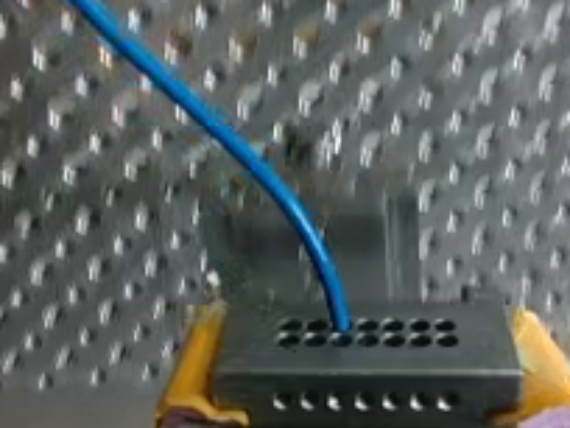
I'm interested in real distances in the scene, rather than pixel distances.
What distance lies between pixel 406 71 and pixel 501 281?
0.096 m

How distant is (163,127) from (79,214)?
4.6 cm

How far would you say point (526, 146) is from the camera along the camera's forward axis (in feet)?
0.943

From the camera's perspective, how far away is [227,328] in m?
0.135

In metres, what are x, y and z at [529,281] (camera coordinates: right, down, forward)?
(0.095, 0.026, 0.321)

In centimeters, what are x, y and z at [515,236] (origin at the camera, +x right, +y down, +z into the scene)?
(8.6, 0.8, 30.7)

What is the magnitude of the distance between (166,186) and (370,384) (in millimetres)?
185

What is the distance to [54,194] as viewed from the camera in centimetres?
29.8

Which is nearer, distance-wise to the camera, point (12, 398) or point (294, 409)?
point (294, 409)

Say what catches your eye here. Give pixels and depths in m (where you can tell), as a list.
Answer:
- black connector (367, 353): 0.126 m
- blue cable (180, 96)

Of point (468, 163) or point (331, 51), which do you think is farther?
point (468, 163)

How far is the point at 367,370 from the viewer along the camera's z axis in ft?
0.402

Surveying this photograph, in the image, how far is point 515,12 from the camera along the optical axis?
0.261 m

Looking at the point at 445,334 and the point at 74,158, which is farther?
the point at 74,158

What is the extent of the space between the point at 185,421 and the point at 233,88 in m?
0.163

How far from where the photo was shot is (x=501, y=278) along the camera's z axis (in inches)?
12.49

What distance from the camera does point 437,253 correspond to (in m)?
0.311

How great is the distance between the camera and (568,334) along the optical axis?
0.333m
